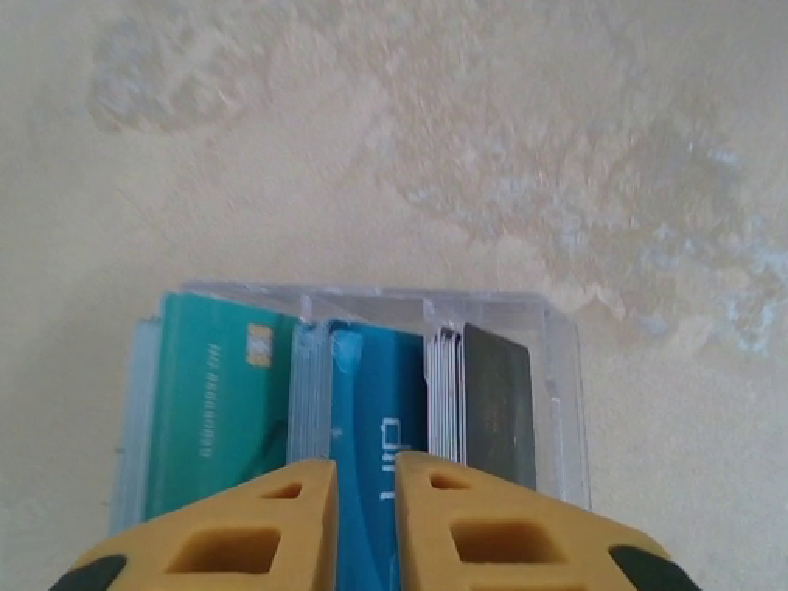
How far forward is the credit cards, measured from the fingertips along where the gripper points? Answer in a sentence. Depth-wise, along the approach, the credit cards lies in front of the fingers by 0.05 meters.
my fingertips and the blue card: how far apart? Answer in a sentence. The blue card is located 0.07 meters from the end effector's fingertips.
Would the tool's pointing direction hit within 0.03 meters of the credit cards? no
